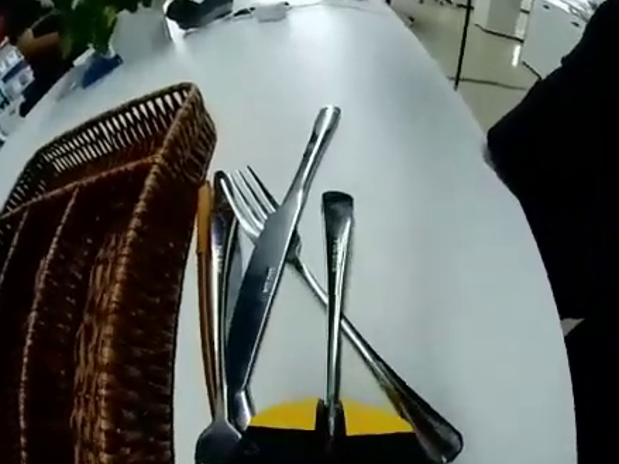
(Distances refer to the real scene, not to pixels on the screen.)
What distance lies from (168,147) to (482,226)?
20.2cm

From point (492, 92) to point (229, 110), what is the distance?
186.5 cm

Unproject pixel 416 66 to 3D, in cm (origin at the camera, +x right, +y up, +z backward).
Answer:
(11.8, 19.2, -28.9)

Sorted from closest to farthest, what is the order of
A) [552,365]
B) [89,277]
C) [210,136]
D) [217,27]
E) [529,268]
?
1. [552,365]
2. [529,268]
3. [89,277]
4. [210,136]
5. [217,27]

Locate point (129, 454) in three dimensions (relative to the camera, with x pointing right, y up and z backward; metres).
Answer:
(-0.081, -0.093, -0.084)

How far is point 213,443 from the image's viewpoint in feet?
0.332

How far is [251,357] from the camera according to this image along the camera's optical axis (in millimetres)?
137

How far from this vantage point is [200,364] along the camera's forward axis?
0.464 ft

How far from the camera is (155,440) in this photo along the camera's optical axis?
10.5 centimetres

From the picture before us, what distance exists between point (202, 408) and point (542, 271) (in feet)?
0.703

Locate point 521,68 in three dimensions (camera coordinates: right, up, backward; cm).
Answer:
(164.9, 137.0, -168.3)

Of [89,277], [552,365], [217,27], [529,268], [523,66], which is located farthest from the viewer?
[523,66]

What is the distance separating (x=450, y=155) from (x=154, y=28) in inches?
25.41

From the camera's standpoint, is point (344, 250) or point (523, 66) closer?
point (344, 250)

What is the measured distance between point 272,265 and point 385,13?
1.723 feet

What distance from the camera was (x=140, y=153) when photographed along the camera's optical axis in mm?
245

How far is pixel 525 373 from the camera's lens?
0.115m

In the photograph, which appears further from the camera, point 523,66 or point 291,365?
point 523,66

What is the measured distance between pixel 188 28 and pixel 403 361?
2.369 ft

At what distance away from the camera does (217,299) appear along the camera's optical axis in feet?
0.514

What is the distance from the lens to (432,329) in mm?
138

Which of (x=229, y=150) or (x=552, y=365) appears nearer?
(x=552, y=365)

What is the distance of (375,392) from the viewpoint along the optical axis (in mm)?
125
